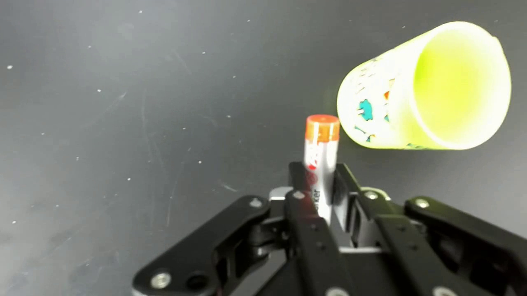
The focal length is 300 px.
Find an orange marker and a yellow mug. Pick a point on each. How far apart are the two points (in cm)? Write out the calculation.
Orange marker: pixel (322, 124), depth ≈ 15.2 cm
Yellow mug: pixel (423, 98), depth ≈ 26.7 cm
Offset across the image ≈ 11.5 cm
Depth offset = 26.7 − 15.2 = 11.5 cm
Straight-line distance = √(offset across the image² + depth offset²) = √(11.5² + 11.5²) = 16.3 cm
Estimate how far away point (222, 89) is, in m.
0.26
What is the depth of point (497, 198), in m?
0.34
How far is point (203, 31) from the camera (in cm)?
25.4
